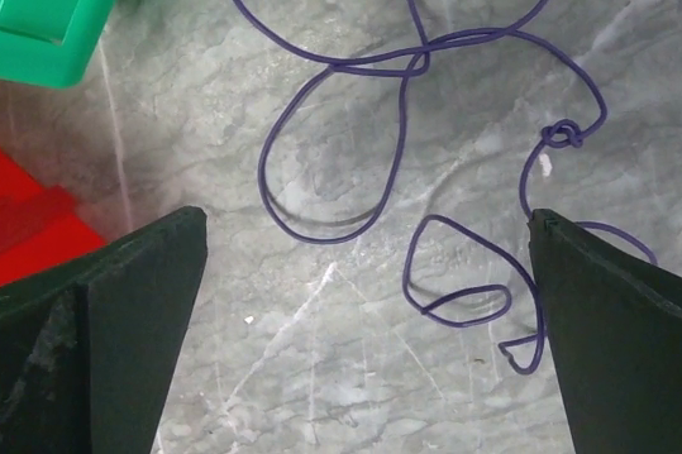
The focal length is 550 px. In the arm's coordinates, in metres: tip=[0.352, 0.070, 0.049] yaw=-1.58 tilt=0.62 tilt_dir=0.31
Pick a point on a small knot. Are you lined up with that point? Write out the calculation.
Small knot: pixel (563, 134)
Going straight down, the gripper lands at: (395, 171)
Offset right in the picture ≈ 0.053 m
Offset up in the picture ≈ 0.016 m
Picture right, in the arm's axes = (cos(yaw), sin(yaw)) = (cos(-1.58), sin(-1.58)) = (-0.009, -1.000)
Picture up, in the arm's axes = (-sin(yaw), cos(yaw)) = (1.000, -0.009)
Move = offset right · picture right + offset up · picture up = 0.053 · (-0.009, -1.000) + 0.016 · (1.000, -0.009) = (0.016, -0.053) m
Target = tip + move = (0.352, 0.070) + (0.016, -0.053) = (0.368, 0.017) m
Length of the move = √(0.016² + (-0.053)²) = 0.055 m
Lined up (within 0.02 m)? 0.055 ≥ 0.02, so no
